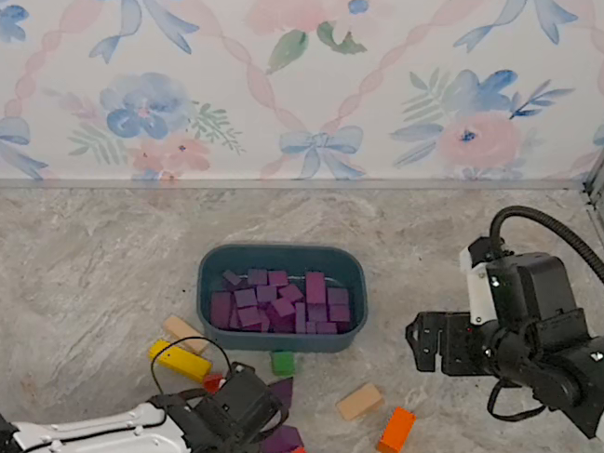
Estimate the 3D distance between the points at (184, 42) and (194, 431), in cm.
62.8
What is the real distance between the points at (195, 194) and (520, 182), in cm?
59.0
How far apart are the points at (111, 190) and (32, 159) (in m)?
0.150
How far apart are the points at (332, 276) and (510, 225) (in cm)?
34.5
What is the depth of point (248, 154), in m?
1.221
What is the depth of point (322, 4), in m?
1.006
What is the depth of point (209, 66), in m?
1.083
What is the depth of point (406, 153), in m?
1.230
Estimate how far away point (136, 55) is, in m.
1.067
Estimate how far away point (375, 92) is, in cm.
112.2
